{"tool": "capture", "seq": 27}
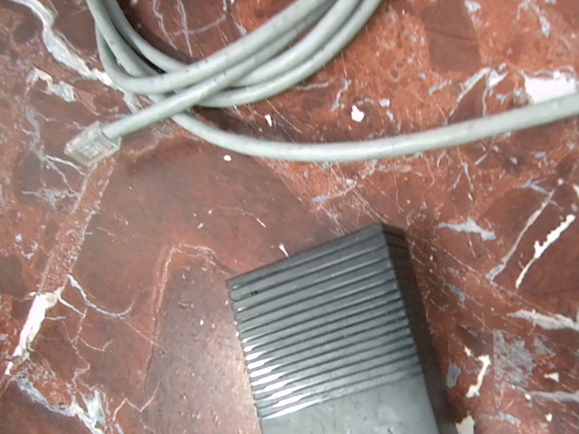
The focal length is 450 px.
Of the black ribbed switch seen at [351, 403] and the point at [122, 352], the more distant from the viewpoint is the point at [122, 352].
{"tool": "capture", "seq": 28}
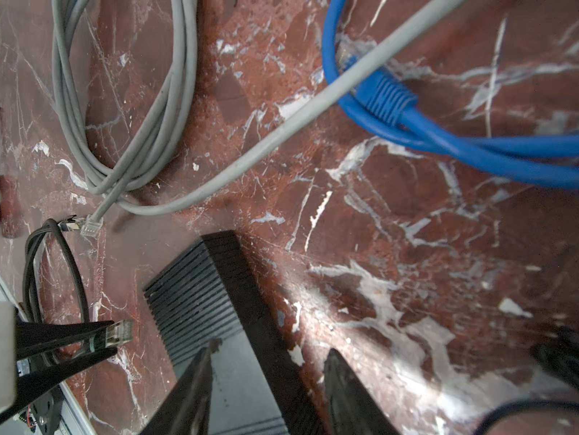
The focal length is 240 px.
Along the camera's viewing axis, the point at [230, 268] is 13.2 centimeters out.
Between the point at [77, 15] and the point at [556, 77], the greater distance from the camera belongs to the point at [77, 15].
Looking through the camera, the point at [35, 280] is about 29.7 centimeters away.
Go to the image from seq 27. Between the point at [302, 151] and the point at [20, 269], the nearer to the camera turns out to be the point at [302, 151].
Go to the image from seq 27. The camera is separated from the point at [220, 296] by 21.4 centimeters.
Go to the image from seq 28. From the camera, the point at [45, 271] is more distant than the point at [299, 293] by 14.8 centimeters.
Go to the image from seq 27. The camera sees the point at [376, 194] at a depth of 18.3 centimeters.
